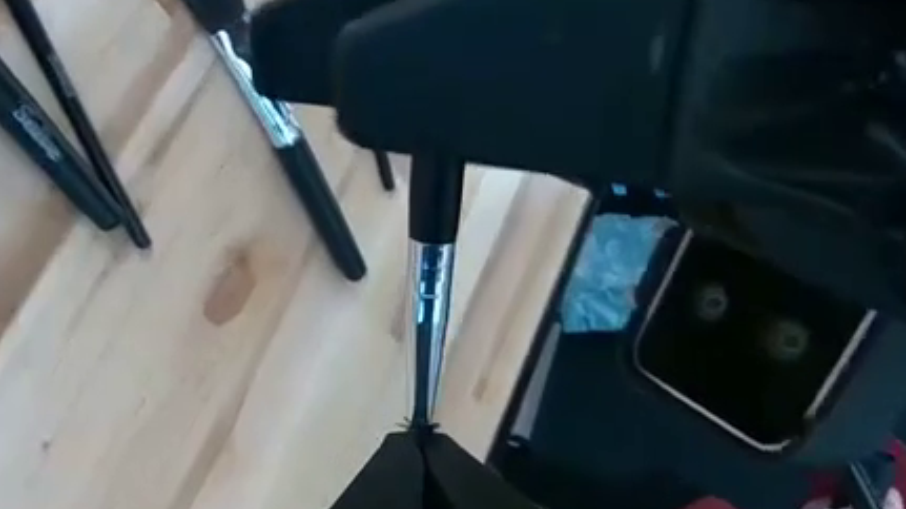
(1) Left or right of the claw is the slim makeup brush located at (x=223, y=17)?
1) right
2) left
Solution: 2) left
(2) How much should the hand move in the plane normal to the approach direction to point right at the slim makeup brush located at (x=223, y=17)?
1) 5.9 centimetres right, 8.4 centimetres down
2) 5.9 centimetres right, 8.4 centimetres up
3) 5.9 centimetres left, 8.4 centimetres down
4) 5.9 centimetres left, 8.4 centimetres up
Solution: 4) 5.9 centimetres left, 8.4 centimetres up
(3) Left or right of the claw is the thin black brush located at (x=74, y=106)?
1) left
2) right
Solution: 1) left
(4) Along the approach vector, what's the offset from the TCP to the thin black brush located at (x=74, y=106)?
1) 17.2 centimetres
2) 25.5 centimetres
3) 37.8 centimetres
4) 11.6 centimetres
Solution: 4) 11.6 centimetres
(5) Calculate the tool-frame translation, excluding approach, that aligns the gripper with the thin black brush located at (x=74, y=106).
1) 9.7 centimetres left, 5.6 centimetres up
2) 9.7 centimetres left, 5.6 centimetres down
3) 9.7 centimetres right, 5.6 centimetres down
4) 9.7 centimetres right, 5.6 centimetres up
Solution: 1) 9.7 centimetres left, 5.6 centimetres up
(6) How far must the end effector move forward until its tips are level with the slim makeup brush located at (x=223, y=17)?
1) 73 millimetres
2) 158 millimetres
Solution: 2) 158 millimetres
